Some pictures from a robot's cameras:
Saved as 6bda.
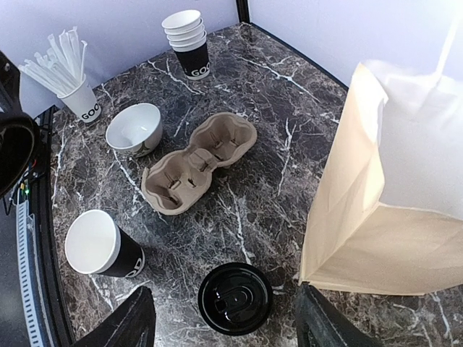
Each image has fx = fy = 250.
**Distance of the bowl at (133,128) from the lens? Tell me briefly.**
Roughly 49.0 centimetres.

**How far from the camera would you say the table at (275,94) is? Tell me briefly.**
Maybe 51.4 centimetres.

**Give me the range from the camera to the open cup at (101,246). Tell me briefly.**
It's roughly 27.4 centimetres from the lens.

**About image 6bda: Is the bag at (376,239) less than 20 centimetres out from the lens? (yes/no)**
yes

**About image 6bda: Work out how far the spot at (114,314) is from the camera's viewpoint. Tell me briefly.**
Roughly 6.8 centimetres from the viewpoint.

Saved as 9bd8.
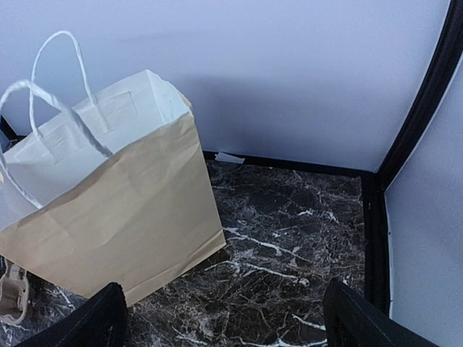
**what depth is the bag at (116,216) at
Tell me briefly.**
20.6 centimetres.

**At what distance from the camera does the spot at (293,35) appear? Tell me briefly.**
Somewhere near 30.2 centimetres.

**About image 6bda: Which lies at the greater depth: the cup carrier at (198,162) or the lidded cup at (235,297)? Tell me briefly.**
I think the cup carrier.

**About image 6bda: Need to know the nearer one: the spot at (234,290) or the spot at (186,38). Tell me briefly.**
That's the spot at (234,290).

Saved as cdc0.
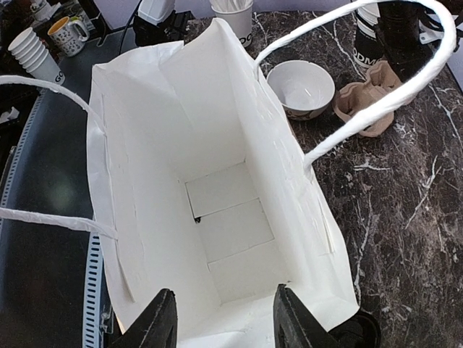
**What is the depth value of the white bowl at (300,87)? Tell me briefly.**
Estimated at 42.3 centimetres.

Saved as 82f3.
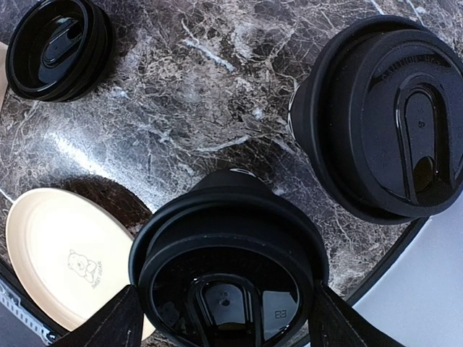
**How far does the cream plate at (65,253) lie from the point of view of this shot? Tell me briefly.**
22.4 centimetres, roughly.

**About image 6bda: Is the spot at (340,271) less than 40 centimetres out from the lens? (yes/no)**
yes

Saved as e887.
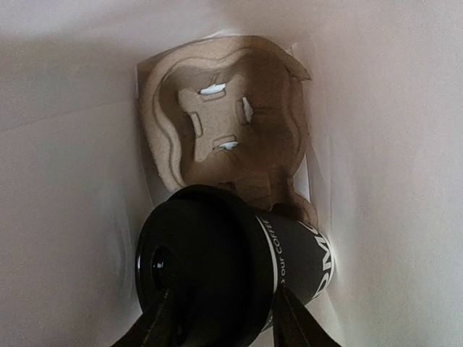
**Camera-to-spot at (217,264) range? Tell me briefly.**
I'd estimate 9.4 centimetres.

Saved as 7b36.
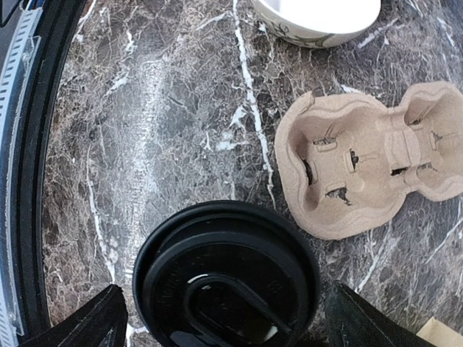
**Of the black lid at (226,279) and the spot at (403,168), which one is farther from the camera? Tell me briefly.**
The spot at (403,168) lies farther out.

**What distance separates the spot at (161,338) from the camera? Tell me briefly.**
Maybe 9.8 centimetres.

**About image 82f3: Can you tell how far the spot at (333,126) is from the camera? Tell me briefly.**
It's 7.8 centimetres away.

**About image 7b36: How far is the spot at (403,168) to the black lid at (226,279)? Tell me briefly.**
17.0 centimetres or so.

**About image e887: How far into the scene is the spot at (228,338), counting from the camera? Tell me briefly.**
Looks like 8.9 centimetres.

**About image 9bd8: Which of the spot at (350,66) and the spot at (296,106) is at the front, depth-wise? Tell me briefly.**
The spot at (350,66) is nearer the lens.

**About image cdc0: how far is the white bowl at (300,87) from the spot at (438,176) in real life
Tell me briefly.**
Estimated: 31.4 centimetres.

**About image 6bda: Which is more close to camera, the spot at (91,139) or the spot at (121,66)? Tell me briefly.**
That would be the spot at (91,139).

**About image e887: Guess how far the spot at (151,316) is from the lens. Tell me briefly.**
Maybe 7.0 centimetres.

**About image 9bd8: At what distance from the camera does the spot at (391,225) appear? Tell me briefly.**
It's roughly 41.1 centimetres from the lens.

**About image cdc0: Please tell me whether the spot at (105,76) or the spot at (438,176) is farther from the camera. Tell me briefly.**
Looks like the spot at (438,176).

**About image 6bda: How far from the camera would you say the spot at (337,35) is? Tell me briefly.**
Approximately 45.5 centimetres.

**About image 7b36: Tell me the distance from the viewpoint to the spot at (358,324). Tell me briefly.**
Roughly 7.0 centimetres.

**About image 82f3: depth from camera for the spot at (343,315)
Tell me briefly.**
It's 6.6 centimetres away.

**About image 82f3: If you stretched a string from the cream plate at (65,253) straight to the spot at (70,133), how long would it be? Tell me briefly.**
Around 13.1 centimetres.

